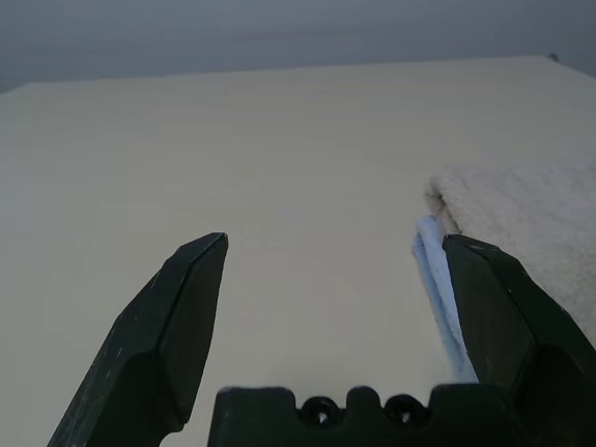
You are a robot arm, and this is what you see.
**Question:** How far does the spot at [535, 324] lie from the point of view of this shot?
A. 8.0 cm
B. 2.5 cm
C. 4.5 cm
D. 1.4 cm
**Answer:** A

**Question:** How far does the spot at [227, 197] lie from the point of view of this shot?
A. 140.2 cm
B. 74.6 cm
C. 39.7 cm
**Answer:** C

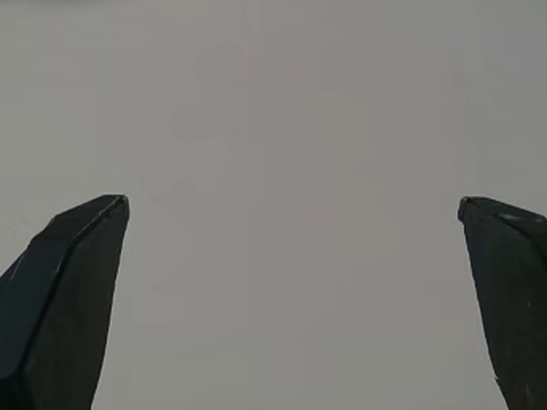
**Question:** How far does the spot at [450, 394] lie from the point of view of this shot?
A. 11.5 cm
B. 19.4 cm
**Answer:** B

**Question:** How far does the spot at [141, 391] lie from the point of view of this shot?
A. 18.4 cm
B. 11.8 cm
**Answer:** A

